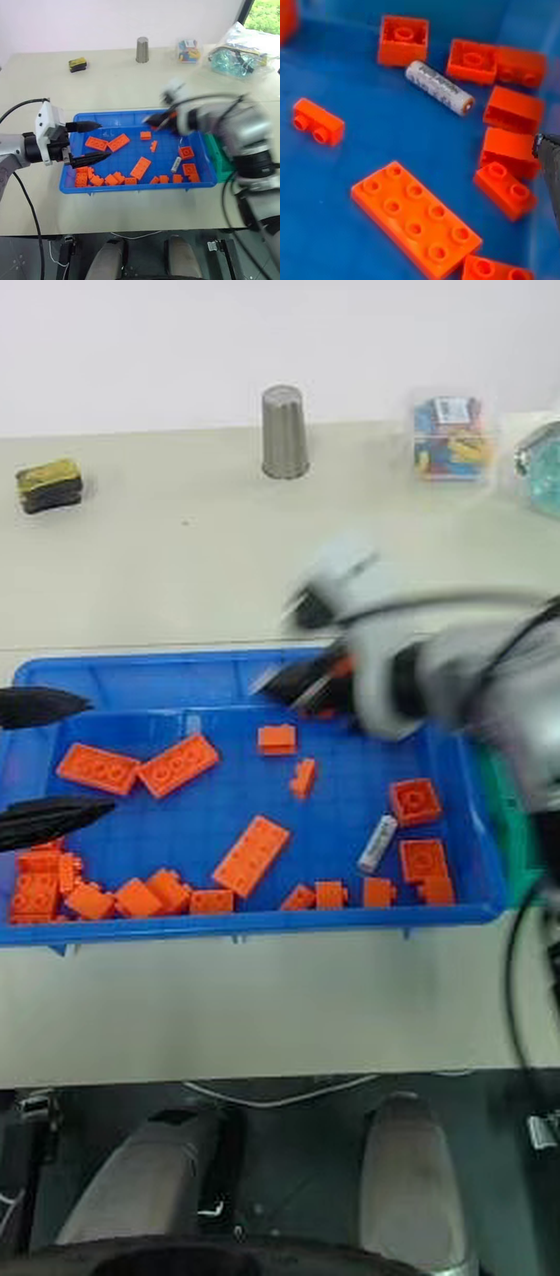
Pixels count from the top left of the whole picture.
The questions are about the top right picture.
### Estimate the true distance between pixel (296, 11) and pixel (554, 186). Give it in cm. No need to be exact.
27

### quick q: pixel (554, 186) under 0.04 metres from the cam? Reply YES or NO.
NO

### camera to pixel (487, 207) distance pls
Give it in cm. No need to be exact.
26

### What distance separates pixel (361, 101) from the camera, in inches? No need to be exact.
12

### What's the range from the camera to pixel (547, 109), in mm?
293

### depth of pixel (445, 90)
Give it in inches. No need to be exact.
12

